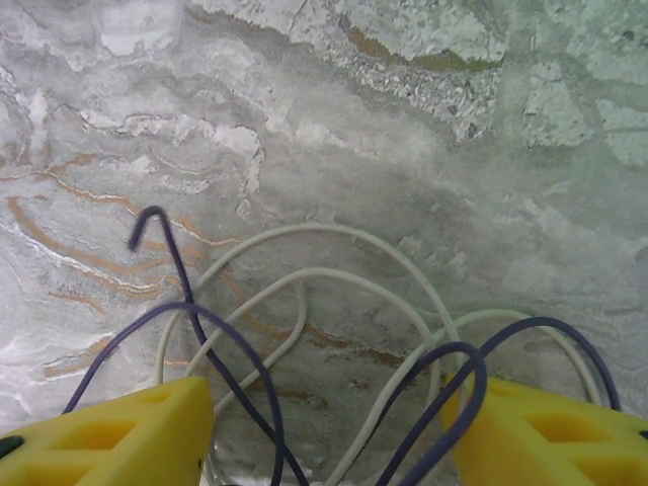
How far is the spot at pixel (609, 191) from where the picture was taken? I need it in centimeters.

8.8 cm

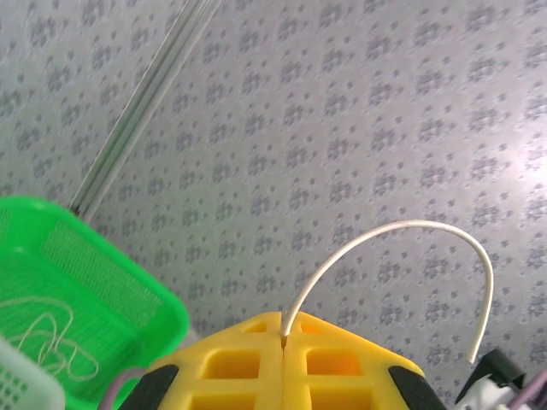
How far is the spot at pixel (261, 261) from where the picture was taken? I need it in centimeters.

73.6 cm

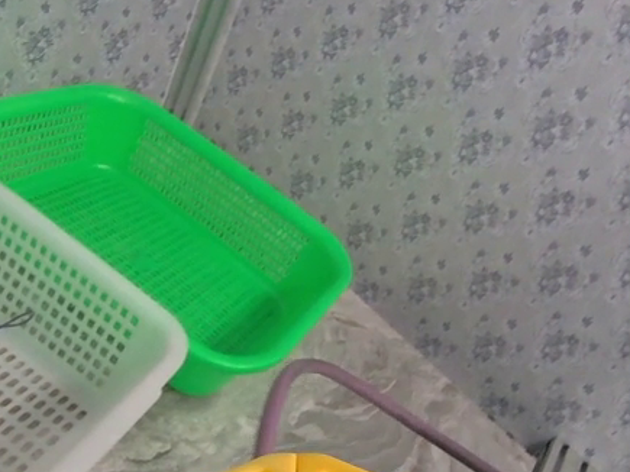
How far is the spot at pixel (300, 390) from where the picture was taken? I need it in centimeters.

58.1 cm

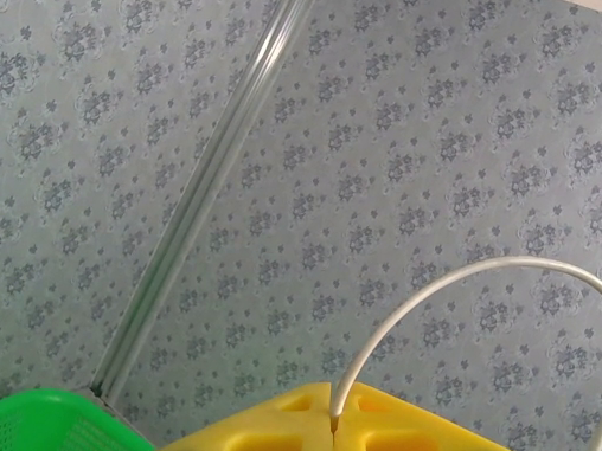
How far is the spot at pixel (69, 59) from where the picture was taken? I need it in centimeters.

56.0 cm

